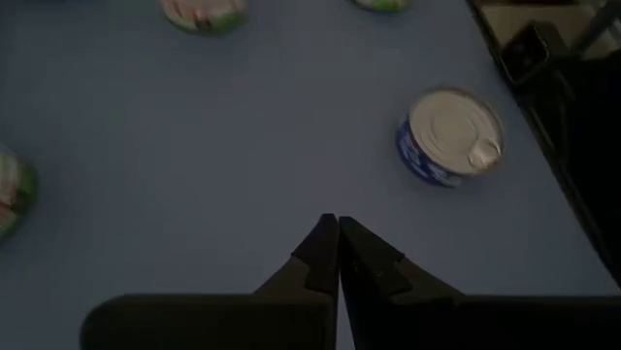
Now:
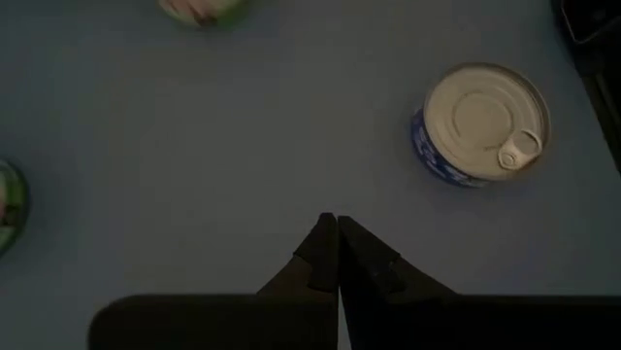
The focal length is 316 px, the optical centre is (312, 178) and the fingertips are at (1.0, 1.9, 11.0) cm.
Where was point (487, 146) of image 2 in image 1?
[459, 149]
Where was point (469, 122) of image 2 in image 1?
[444, 132]
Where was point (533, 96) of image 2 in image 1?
[490, 116]
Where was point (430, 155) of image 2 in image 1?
[415, 156]
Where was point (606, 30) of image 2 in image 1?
[534, 73]
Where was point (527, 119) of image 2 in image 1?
[487, 131]
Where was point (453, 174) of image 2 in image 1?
[434, 172]
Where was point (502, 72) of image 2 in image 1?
[466, 96]
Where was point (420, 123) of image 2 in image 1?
[406, 130]
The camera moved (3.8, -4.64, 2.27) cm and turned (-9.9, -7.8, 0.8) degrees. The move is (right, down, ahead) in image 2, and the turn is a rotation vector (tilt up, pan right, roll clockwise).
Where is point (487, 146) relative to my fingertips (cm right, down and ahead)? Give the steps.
Same point in image 1: (459, 149)
Lens distortion: small
Without the rotation = (459, 149) rotated by (9.9, 7.8, -0.8) degrees = (521, 85)
Parallax in y = 85 - 146 = -61 px
Pixels from centre = 85 - 178 = -93 px
Depth = (focal length * move down - pixels from centre * move ahead) / parallax = (316 * (-4.64) - (-93) * 2.27) / (-61) = (-1466.24 - (-211.11)) / (-61) = -1255.13 / (-61) = 20.6 cm
Right of the camera = (x - centre x) * depth / focal length = (487 - 312) * 20.6 / 316 = 11.4 cm
Down from the camera = (y - centre y) * depth / focal length = (146 - 178) * 20.6 / 316 = -2.1 cm
Offset = (right, down, depth) - fingertips = (11.4, -2.1, 20.6) - (1.0, 1.9, 11.0) = (10.4, -4.0, 9.6) cm
If I closed now, would that point be between the fingertips? no
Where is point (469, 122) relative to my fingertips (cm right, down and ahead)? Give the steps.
Same point in image 1: (444, 132)
Lens distortion: small
Without the rotation = (444, 132) rotated by (9.9, 7.8, -0.8) degrees = (504, 66)
Parallax in y = 66 - 122 = -56 px
Pixels from centre = 66 - 178 = -112 px
Depth = (focal length * move down - pixels from centre * move ahead) / parallax = (316 * (-4.64) - (-112) * 2.27) / (-56) = (-1466.24 - (-254.24)) / (-56) = -1212 / (-56) = 21.6 cm
Right of the camera = (x - centre x) * depth / focal length = (469 - 312) * 21.6 / 316 = 10.7 cm
Down from the camera = (y - centre y) * depth / focal length = (122 - 178) * 21.6 / 316 = -3.8 cm
Offset = (right, down, depth) - fingertips = (10.7, -3.8, 21.6) - (1.0, 1.9, 11.0) = (9.7, -5.7, 10.6) cm
If I closed now, would that point be between the fingertips? no
